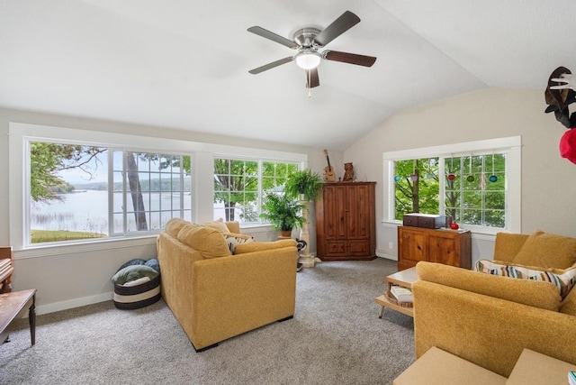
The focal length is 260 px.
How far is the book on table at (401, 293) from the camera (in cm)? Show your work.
Edge pixels: (390, 291), (413, 298)
Actual size ≈ 22.2 cm
Size in the image = sqrt((413 - 390)^2 + (298 - 291)^2) = 24 px
Distance from the camera = focal length * actual size / size in the image = 260 * 22.2 / 24 = 240.5 cm
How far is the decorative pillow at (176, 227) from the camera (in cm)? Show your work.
Edge pixels: (163, 230), (190, 223)
Actual size ≈ 31.1 cm
Size in the image = sqrt((190 - 163)^2 + (230 - 223)^2) = 28 px
Distance from the camera = focal length * actual size / size in the image = 260 * 31.1 / 28 = 288.8 cm
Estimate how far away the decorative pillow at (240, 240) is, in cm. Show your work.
Edge pixels: (228, 249), (253, 237)
Actual size ≈ 27.5 cm
Size in the image = sqrt((253 - 228)^2 + (249 - 237)^2) = 28 px
Distance from the camera = focal length * actual size / size in the image = 260 * 27.5 / 28 = 255.4 cm
